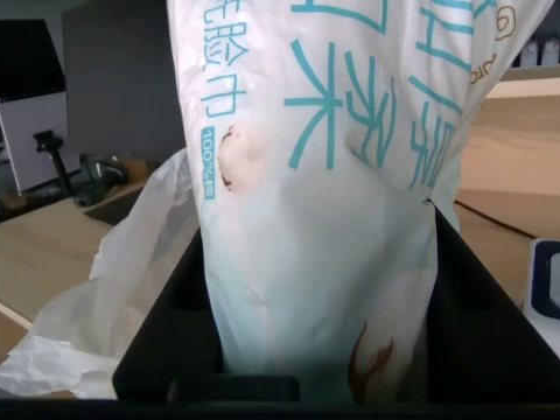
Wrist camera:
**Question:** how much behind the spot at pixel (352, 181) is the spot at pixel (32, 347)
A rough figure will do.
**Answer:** 0.18 meters

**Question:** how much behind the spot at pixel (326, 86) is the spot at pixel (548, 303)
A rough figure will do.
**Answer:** 0.17 meters

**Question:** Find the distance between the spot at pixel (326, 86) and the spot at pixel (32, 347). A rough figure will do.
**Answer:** 0.27 meters

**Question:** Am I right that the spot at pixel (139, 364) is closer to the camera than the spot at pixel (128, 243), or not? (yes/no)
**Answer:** Yes

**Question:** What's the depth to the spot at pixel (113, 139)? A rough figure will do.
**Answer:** 0.64 meters

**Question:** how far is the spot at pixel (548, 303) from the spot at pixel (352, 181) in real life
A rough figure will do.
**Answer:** 0.24 meters

